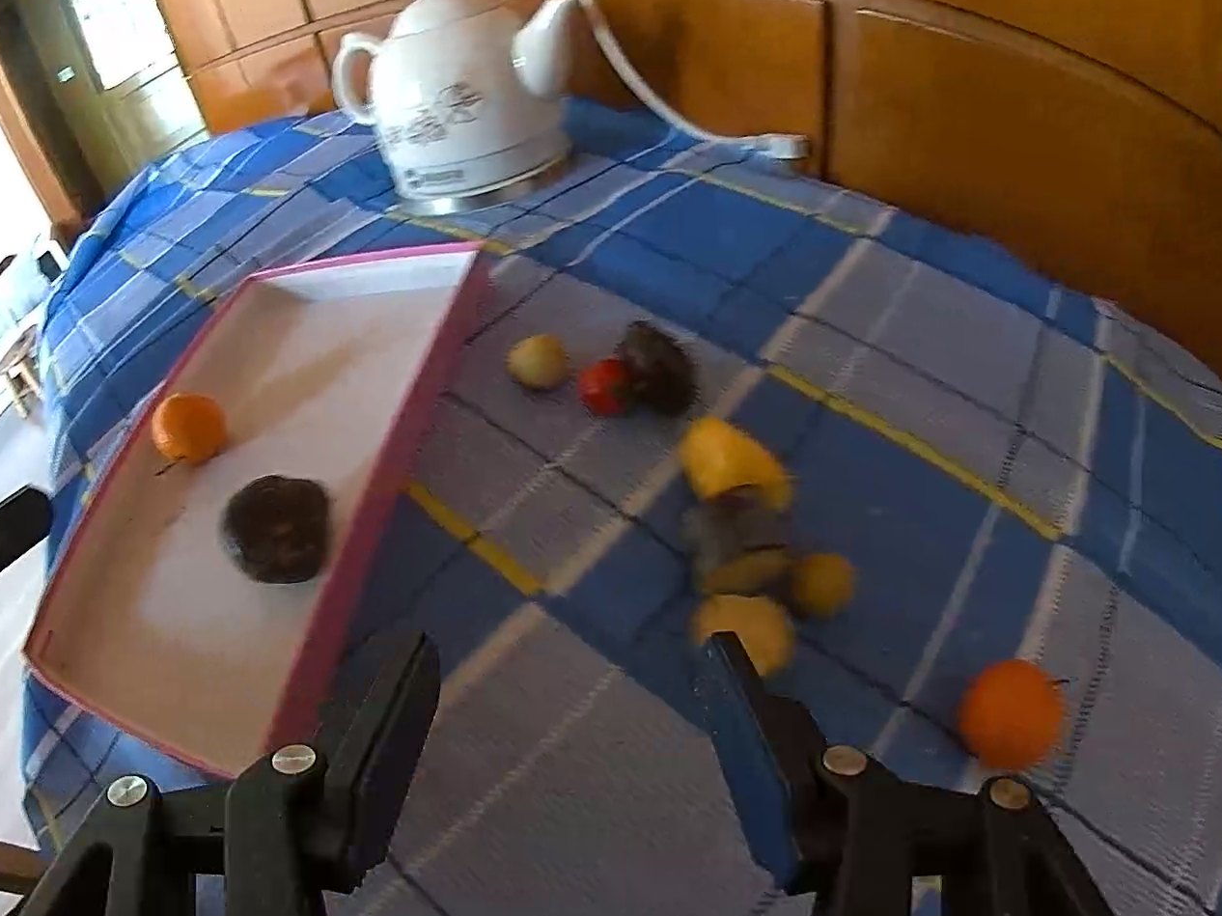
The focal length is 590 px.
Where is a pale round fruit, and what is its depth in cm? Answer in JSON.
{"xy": [538, 362], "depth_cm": 27.1}
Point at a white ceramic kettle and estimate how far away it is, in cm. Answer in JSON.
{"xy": [465, 101], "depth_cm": 34.8}
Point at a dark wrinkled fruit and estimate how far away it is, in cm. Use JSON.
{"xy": [279, 531], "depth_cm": 22.3}
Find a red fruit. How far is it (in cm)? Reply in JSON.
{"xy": [605, 388], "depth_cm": 25.6}
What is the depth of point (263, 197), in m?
0.56
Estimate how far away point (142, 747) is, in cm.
20.6
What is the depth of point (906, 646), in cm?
19.0
